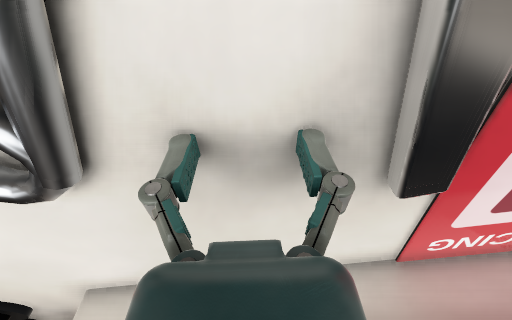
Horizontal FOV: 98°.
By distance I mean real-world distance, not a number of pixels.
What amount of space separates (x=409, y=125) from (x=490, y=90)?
0.028 meters

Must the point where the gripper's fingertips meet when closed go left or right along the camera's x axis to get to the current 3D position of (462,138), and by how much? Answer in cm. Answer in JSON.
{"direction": "right", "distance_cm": 10.0}

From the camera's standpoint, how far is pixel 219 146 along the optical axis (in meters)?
0.126

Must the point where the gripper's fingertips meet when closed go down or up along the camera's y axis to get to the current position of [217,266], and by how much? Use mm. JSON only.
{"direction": "down", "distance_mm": 33}

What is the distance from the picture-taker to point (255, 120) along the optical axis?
11.5 cm

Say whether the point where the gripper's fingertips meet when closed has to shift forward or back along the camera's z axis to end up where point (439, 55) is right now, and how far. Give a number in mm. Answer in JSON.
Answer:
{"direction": "back", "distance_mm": 42}

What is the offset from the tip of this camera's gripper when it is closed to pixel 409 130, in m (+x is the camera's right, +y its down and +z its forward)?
(0.077, -0.008, -0.015)

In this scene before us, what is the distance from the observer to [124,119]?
0.112m

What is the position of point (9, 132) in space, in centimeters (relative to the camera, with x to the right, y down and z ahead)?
(-10.6, -1.2, 9.6)

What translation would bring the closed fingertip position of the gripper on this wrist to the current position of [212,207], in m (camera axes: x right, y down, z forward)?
(-0.028, 0.042, 0.048)

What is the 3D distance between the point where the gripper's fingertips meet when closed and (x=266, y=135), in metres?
0.013

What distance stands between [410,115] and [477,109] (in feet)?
0.077

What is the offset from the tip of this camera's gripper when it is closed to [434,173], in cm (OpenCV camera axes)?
(10.1, 1.3, 0.0)

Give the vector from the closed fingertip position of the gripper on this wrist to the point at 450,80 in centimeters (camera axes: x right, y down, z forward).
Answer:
(7.7, -2.4, -3.7)

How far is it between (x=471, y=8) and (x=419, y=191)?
0.314 feet

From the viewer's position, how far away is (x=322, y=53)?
92mm

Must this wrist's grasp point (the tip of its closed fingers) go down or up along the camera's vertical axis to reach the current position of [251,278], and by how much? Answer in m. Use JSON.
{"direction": "down", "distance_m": 0.035}

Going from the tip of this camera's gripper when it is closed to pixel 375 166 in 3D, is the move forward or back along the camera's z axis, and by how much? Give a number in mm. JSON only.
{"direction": "forward", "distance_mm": 22}

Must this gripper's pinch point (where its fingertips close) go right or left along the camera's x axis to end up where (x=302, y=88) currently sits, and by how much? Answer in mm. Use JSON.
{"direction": "right", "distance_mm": 26}

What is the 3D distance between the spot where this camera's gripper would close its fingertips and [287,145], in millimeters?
24
